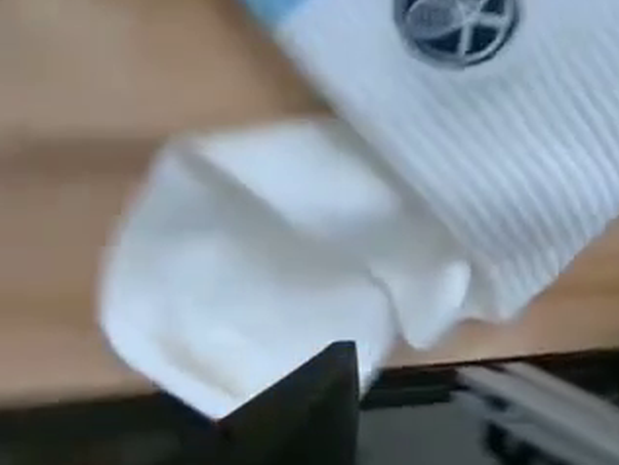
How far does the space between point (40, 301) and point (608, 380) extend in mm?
198

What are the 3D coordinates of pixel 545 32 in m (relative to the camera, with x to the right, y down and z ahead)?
(0.061, -0.052, 0.159)

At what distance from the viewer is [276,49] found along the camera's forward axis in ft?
0.570

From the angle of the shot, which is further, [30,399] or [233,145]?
[30,399]

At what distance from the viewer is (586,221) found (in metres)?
0.185

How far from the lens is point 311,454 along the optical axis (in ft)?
0.256

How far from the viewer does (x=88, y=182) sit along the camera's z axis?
192 millimetres

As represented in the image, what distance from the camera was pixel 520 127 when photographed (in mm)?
171

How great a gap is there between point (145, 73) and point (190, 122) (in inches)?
0.64

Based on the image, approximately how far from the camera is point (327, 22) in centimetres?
15.6

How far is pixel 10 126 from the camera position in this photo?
0.182 metres

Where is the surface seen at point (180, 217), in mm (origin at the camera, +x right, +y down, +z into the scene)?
(-36, -4, 197)

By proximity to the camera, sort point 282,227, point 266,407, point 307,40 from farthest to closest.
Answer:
point 282,227 > point 307,40 > point 266,407

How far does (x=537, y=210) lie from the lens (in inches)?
7.18

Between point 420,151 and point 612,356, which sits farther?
point 612,356

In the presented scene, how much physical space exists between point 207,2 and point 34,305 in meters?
0.109

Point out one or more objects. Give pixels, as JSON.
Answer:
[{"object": "striped white sock", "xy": [453, 88]}]

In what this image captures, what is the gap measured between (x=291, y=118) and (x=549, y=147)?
0.073 metres
